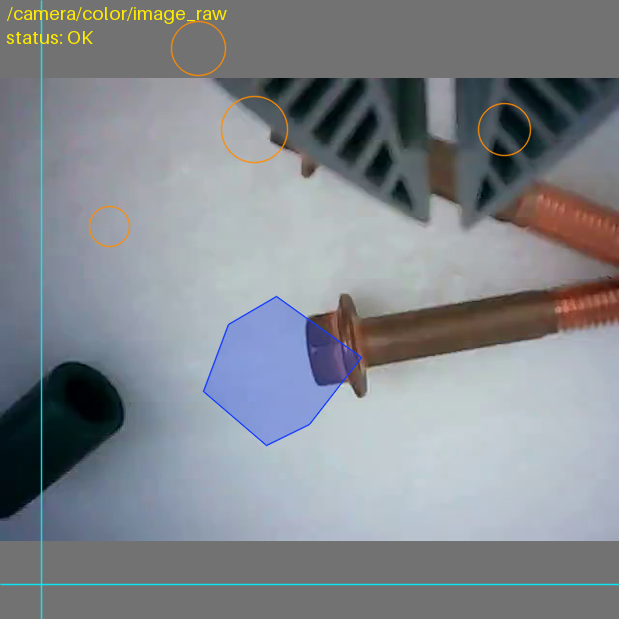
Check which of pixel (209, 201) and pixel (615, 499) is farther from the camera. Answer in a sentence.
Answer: Of the two, pixel (209, 201) and pixel (615, 499), the farther is pixel (209, 201).
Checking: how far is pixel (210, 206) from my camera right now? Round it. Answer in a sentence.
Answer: Pixel (210, 206) is at a depth of 22 centimetres.
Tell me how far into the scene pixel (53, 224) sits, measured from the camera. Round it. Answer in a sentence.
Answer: Pixel (53, 224) is at a depth of 22 centimetres.
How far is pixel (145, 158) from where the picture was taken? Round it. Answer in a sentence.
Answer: The depth at pixel (145, 158) is 22 centimetres.
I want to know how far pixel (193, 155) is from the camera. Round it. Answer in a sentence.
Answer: The distance from the camera to pixel (193, 155) comes out to 22 centimetres.
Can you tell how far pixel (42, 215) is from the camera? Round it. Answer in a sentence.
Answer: The camera is separated from pixel (42, 215) by 22 centimetres.
